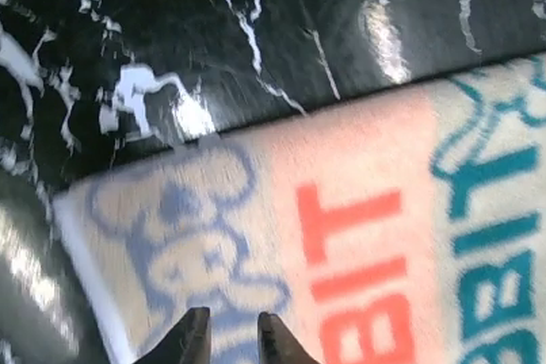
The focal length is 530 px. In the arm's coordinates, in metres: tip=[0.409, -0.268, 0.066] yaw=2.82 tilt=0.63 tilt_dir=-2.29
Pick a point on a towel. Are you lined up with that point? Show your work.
Towel: pixel (457, 237)
Spot straight below the gripper: (202, 276)
Gap right in the picture ≈ 0.102 m
Gap up in the picture ≈ 0.009 m
Picture right, in the arm's axes = (cos(yaw), sin(yaw)) = (cos(2.82), sin(2.82)) = (-0.949, 0.316)
Picture up, in the arm's axes = (-sin(yaw), cos(yaw)) = (-0.316, -0.949)
Move = gap right × picture right + gap up × picture up = 0.102 × (-0.949, 0.316) + 0.009 × (-0.316, -0.949) = (-0.100, 0.024) m
New position = tip + move = (0.409, -0.268) + (-0.100, 0.024) = (0.309, -0.244) m
Length of the move = √((-0.100)² + 0.024²) = 0.103 m
Lined up (within 0.02 m)? 0.103 ≥ 0.02, so no
